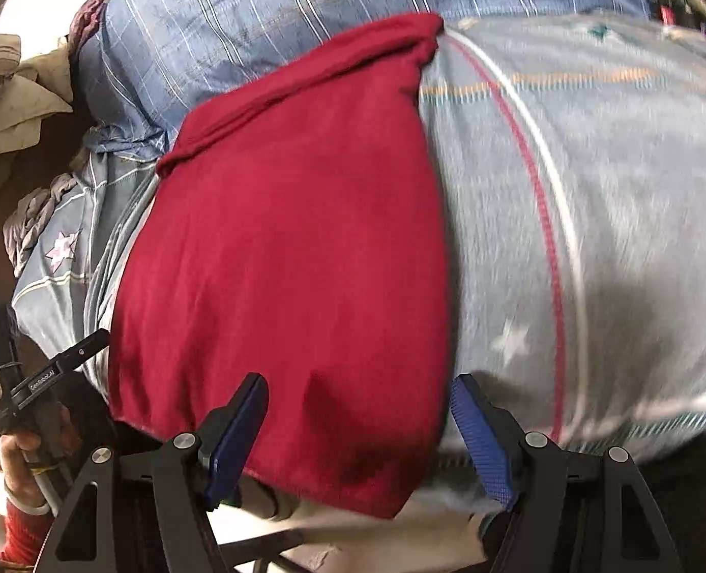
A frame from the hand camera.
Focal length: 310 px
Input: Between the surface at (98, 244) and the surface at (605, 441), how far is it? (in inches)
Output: 25.6
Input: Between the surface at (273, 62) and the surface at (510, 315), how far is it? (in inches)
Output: 19.6
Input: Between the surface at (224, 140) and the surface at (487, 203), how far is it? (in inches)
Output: 12.0
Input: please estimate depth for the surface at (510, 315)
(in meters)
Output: 0.119
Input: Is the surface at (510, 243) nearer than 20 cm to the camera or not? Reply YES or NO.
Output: YES
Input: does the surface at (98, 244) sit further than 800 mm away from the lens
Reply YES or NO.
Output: NO
